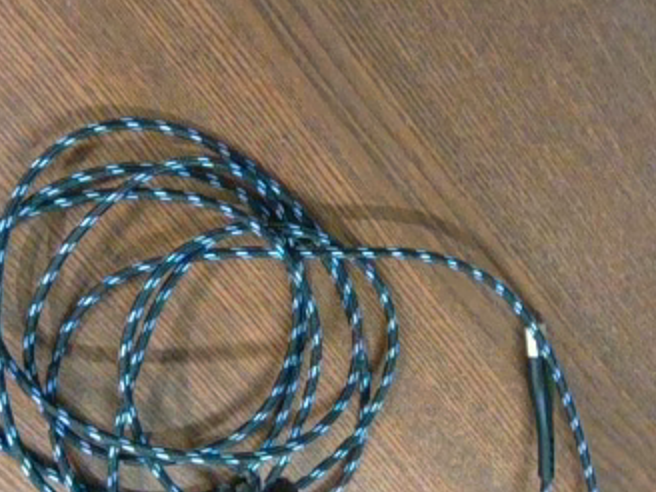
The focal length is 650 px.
Roughly how far is the surface at 73,339 from the surface at 599,59 in the actual scene? 237 millimeters.
How much more depth does the surface at 387,191 have than the surface at 73,339? 33 millimeters.
Tell me the distance from the viewpoint to the surface at 599,59. 282 millimeters.
For the log: distance between the surface at 431,3 and the surface at 387,191? 74 millimeters.
Depth reading at the surface at 431,3? 258 millimeters.
